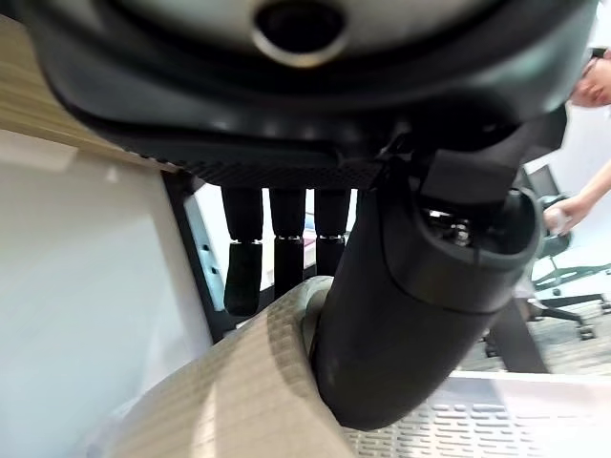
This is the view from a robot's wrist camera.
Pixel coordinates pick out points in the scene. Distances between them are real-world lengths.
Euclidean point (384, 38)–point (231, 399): 3.5 inches
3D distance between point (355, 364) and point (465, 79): 2.6 inches
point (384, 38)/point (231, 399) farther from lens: Point (231, 399)
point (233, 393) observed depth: 3.2 inches
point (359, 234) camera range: 2.6 inches
